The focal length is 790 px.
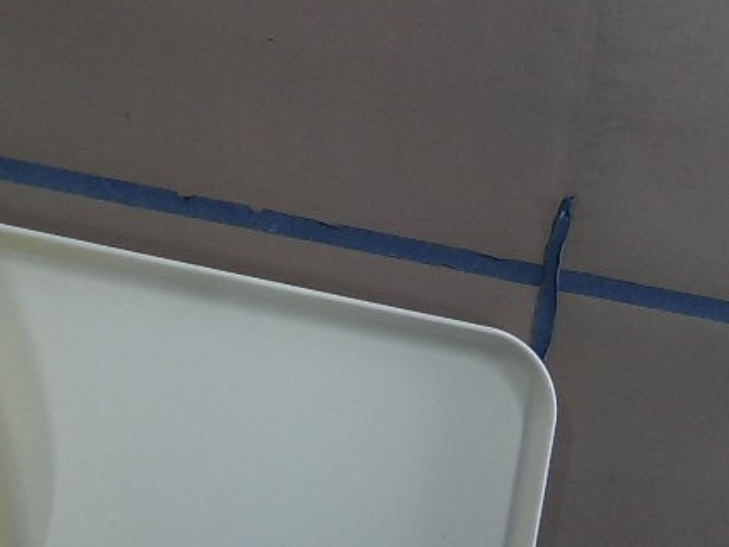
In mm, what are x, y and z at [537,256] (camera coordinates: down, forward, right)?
(-8, 353, 78)

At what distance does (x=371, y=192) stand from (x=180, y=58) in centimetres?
10.3

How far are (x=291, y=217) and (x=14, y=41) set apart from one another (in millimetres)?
142

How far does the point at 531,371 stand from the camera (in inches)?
13.29

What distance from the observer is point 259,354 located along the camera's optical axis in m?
0.337

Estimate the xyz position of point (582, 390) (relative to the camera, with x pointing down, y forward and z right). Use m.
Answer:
(0.052, 0.346, 0.097)

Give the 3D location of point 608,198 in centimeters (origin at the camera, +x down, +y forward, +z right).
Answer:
(-3.4, 35.9, 11.2)

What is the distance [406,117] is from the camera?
1.174ft

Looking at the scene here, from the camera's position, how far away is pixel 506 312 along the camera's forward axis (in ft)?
1.143

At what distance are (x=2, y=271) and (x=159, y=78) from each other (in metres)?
0.106

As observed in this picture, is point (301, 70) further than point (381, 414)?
Yes

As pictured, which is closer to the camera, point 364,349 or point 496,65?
point 364,349

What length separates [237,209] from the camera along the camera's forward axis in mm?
347

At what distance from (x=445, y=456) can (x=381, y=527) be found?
40 mm

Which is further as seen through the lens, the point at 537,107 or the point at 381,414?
the point at 537,107

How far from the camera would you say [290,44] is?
35.9 cm

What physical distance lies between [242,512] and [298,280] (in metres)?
0.100

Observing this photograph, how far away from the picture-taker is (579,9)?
370 mm

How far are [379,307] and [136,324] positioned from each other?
102 mm

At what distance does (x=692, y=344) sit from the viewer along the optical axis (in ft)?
1.154

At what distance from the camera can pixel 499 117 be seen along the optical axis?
1.183 feet
